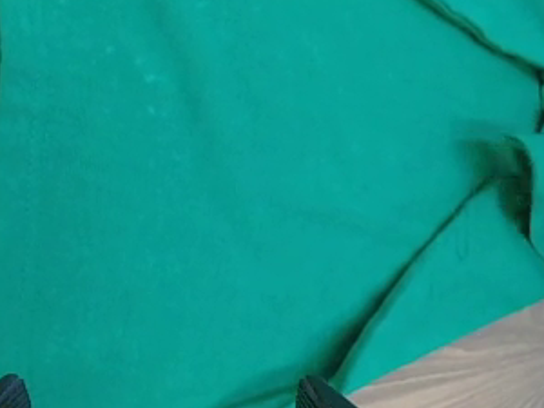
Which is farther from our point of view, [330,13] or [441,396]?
[441,396]

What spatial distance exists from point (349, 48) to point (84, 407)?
0.730 ft

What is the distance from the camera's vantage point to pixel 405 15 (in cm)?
41.0

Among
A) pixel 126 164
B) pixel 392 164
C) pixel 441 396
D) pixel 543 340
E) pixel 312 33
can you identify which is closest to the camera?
pixel 126 164

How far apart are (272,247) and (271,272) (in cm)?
1.2

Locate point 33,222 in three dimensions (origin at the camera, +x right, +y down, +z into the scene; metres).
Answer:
(-0.083, 0.006, 0.242)

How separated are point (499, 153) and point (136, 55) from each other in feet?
0.919

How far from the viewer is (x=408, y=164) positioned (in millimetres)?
407

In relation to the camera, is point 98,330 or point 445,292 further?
point 445,292

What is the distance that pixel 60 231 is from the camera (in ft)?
0.820

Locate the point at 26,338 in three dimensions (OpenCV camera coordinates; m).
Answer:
(-0.086, 0.046, 0.237)

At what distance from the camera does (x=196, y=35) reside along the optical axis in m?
0.302

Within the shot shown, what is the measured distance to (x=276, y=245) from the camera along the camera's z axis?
0.330 m

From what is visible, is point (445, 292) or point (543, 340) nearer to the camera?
point (445, 292)

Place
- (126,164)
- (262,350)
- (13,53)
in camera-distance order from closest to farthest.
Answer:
(13,53)
(126,164)
(262,350)

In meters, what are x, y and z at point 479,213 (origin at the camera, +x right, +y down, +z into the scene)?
(0.126, 0.007, 0.454)

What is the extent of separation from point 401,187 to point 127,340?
0.193m

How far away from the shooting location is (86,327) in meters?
0.254

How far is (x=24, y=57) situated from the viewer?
244 millimetres

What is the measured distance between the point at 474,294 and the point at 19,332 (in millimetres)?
298

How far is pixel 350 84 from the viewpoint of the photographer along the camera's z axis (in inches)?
14.74

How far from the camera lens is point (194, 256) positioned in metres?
0.294

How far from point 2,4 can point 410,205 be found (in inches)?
9.68
